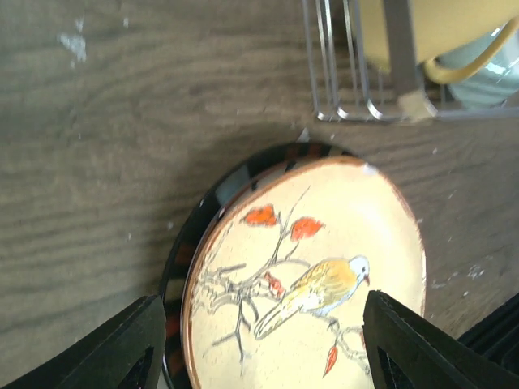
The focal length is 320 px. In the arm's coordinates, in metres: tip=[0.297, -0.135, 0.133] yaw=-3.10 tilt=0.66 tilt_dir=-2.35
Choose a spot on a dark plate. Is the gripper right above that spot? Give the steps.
Dark plate: pixel (269, 164)
Spot straight below the gripper: (184, 262)
Error right in the picture ≈ 0.057 m
Error up in the picture ≈ 0.056 m
Picture right, in the arm's axes = (cos(yaw), sin(yaw)) = (cos(-3.10), sin(-3.10)) = (-0.999, -0.042)
Picture up, in the arm's axes = (-sin(yaw), cos(yaw)) = (0.042, -0.999)
Move = error right · picture right + error up · picture up = 0.057 · (-0.999, -0.042) + 0.056 · (0.042, -0.999) = (-0.055, -0.058) m
Target = tip + move = (0.297, -0.135) + (-0.055, -0.058) = (0.242, -0.193) m
Length of the move = √((-0.055)² + (-0.058)²) = 0.080 m
Lined up (within 0.02 m)? 0.080 ≥ 0.02, so no
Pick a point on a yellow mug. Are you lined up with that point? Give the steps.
Yellow mug: pixel (446, 24)
Spot straight below the gripper: (184, 262)
Error right in the picture ≈ 0.154 m
Error up in the picture ≈ 0.143 m
Picture right, in the arm's axes = (cos(yaw), sin(yaw)) = (cos(-3.10), sin(-3.10)) = (-0.999, -0.042)
Picture up, in the arm's axes = (-sin(yaw), cos(yaw)) = (0.042, -0.999)
Move = error right · picture right + error up · picture up = 0.154 · (-0.999, -0.042) + 0.143 · (0.042, -0.999) = (-0.148, -0.149) m
Target = tip + move = (0.297, -0.135) + (-0.148, -0.149) = (0.149, -0.284) m
Length of the move = √((-0.148)² + (-0.149)²) = 0.210 m
Lined up (within 0.02 m)? 0.210 ≥ 0.02, so no
